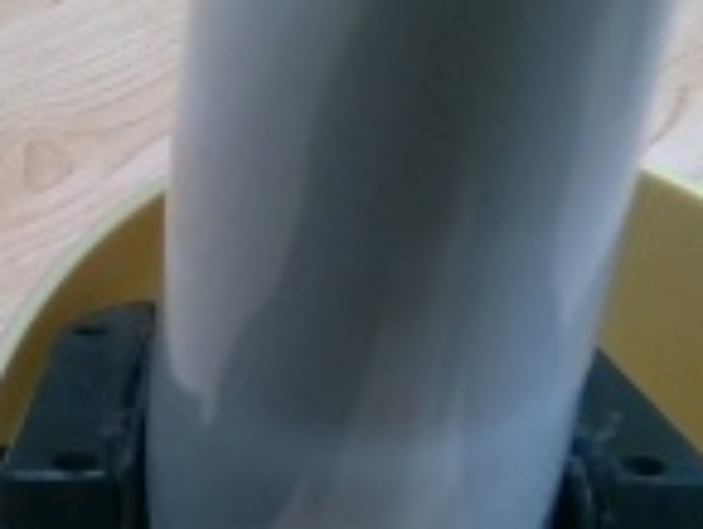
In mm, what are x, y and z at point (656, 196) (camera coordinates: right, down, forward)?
(26, -6, 96)

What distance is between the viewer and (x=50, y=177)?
228 mm

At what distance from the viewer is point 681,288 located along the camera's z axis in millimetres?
99

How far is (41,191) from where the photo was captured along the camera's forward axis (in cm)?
22.5

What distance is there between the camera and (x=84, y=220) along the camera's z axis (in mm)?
223

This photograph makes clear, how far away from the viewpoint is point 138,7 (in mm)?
265

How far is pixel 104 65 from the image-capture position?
251mm

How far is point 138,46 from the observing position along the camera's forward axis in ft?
0.843

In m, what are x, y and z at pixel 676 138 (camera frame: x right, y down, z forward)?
(0.075, -0.029, 0.262)

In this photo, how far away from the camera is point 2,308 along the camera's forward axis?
207mm

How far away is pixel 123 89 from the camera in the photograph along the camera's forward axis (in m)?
0.247

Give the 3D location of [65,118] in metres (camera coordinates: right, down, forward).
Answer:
(-0.067, -0.034, 0.239)
